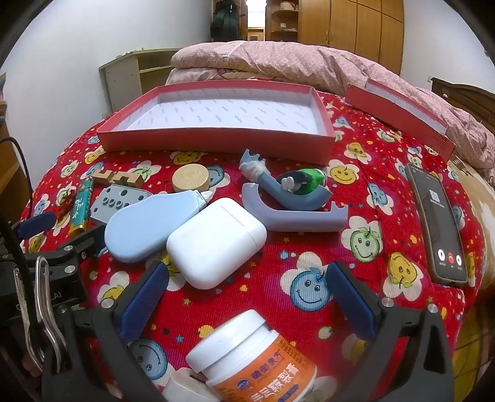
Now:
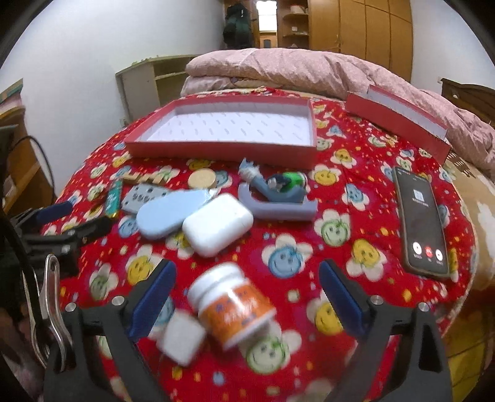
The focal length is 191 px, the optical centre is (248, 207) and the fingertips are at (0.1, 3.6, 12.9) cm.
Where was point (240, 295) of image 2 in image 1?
[272, 361]
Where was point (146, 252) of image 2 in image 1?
[121, 281]
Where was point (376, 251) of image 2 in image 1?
[411, 265]
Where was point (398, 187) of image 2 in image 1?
[415, 186]
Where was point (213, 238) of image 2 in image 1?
[212, 262]
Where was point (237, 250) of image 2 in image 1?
[247, 276]
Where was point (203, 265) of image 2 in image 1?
[200, 300]
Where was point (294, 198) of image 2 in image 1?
[317, 201]
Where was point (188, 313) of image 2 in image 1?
[188, 372]
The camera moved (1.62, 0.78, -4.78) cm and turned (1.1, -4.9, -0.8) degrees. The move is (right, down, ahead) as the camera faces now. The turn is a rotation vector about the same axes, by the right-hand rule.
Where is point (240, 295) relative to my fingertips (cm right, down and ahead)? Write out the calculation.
Match in image 1: (272, 361)
Lens distortion: too large to triangulate
Depth ≈ 9.7 cm
Right of the camera ≈ -0.4 cm
Down from the camera ≈ 4.8 cm
Offset = (right, down, depth) − fingertips = (-0.4, 4.8, 9.7) − (0.1, 3.6, 12.9) = (-0.5, 1.2, -3.2) cm
Is that point where the fingertips would close? maybe
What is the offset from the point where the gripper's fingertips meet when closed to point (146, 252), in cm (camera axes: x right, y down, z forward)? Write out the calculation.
Match in image 1: (121, 281)
Lens distortion: too large to triangulate
Depth ≈ 15.2 cm
Right of the camera ≈ -9.2 cm
Down from the camera ≈ 4.0 cm
Offset = (right, down, depth) − fingertips = (-9.2, 4.0, 15.2) − (0.1, 3.6, 12.9) = (-9.3, 0.4, 2.3) cm
Is that point where the fingertips would close? no
